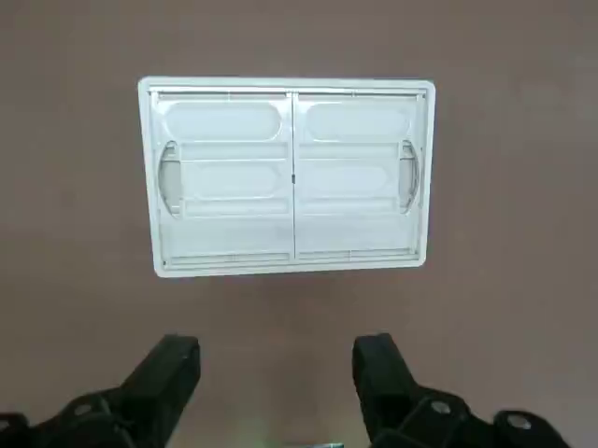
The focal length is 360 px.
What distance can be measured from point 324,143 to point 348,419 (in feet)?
1.641

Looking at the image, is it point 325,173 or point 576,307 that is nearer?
point 325,173

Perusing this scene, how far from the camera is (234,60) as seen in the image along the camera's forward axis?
0.524m

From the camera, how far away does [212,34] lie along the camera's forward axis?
51.3 cm

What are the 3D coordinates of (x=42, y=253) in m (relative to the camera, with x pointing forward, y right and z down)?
(0.541, -0.392, 0.039)

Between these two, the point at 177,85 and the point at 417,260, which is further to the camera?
the point at 417,260

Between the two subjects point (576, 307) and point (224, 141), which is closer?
point (224, 141)

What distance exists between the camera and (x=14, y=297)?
1.804 ft

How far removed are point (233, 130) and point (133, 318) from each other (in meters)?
0.341

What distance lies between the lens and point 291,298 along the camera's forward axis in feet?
1.981

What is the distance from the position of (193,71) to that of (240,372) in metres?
0.489

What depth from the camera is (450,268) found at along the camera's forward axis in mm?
629

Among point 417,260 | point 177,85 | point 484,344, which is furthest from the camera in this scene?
point 484,344

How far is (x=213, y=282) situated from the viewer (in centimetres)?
58.3

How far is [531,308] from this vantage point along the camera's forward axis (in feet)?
2.184

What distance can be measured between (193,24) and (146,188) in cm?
24.5

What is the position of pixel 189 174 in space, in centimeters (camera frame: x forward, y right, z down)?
(51.7, -16.1, -7.7)

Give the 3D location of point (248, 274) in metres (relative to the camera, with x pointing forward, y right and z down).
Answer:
(0.587, -0.087, 0.076)

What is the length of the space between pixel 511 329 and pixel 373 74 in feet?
1.723

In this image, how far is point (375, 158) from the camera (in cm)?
54.4

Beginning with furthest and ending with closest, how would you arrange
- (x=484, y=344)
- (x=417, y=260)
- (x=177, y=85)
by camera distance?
(x=484, y=344), (x=417, y=260), (x=177, y=85)

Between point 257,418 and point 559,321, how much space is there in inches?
23.28

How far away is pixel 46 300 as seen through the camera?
1.822 feet
